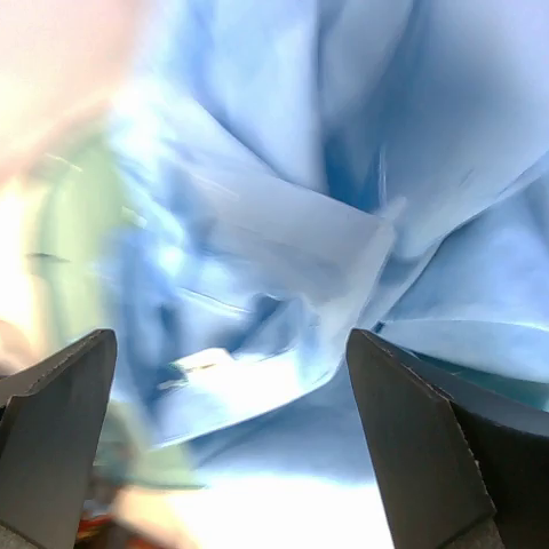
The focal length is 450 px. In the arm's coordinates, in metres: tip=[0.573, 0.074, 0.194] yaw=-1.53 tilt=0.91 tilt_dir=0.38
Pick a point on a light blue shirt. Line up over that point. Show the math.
Light blue shirt: pixel (321, 263)
Where the gripper would land: (307, 309)
Error right in the image ≈ 0.009 m
Error up in the image ≈ 0.025 m
Image right, in the arm's axes = (cos(yaw), sin(yaw)) = (cos(-1.53), sin(-1.53)) = (0.041, -0.999)
Image up, in the arm's axes = (-sin(yaw), cos(yaw)) = (0.999, 0.041)
Move = error right × image right + error up × image up = 0.009 × (0.041, -0.999) + 0.025 × (0.999, 0.041) = (0.025, -0.008) m
Target = tip + move = (0.573, 0.074) + (0.025, -0.008) = (0.598, 0.066) m
Distance to move = √(0.025² + (-0.008)²) = 0.026 m
Already lined up (within 0.02 m)? 0.026 ≥ 0.02, so no
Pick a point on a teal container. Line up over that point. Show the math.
Teal container: pixel (76, 275)
Where the gripper would land: (307, 309)
Error right in the image ≈ -0.192 m
Error up in the image ≈ 0.018 m
Image right, in the arm's axes = (cos(yaw), sin(yaw)) = (cos(-1.53), sin(-1.53)) = (0.041, -0.999)
Image up, in the arm's axes = (-sin(yaw), cos(yaw)) = (0.999, 0.041)
Move = error right × image right + error up × image up = -0.192 × (0.041, -0.999) + 0.018 × (0.999, 0.041) = (0.010, 0.193) m
Target = tip + move = (0.573, 0.074) + (0.010, 0.193) = (0.583, 0.267) m
Distance to move = √(0.010² + 0.193²) = 0.193 m
Already lined up (within 0.02 m)? 0.193 ≥ 0.02, so no
